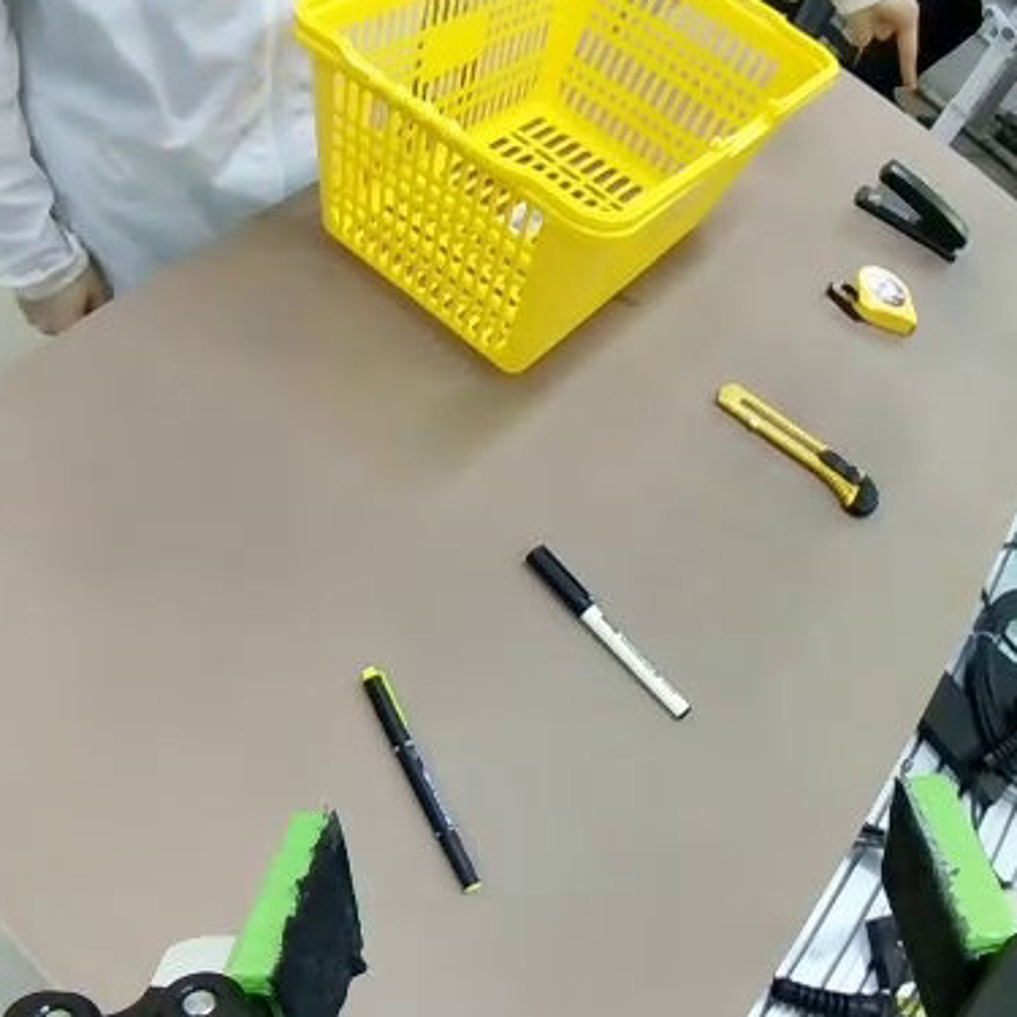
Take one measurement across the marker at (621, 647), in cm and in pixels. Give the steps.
Physical span ≈ 13.7 cm
Opposite edges: (531, 550), (682, 714)
Span in pixels = √((682 - 531)² + (714 - 550)²) = 223 px
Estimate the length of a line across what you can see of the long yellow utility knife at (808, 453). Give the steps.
Physical span ≈ 14.6 cm
Opposite edges: (727, 386), (875, 509)
Span in pixels = √((875 - 727)² + (509 - 386)²) = 192 px
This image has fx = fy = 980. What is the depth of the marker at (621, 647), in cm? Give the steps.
Depth = focal length · physical span / span in pixels = 980 · 13.7 / 223 = 60.2 cm
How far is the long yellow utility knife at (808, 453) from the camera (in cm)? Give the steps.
Depth = focal length · physical span / span in pixels = 980 · 14.6 / 192 = 74.5 cm
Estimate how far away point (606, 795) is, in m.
0.55
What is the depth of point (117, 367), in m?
0.58
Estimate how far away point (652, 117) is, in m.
0.79
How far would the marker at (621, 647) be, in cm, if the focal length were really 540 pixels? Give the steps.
Depth = focal length · physical span / span in pixels = 540 · 13.7 / 223 = 33.2 cm
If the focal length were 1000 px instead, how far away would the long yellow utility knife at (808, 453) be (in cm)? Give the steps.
Depth = focal length · physical span / span in pixels = 1000 · 14.6 / 192 = 76.0 cm
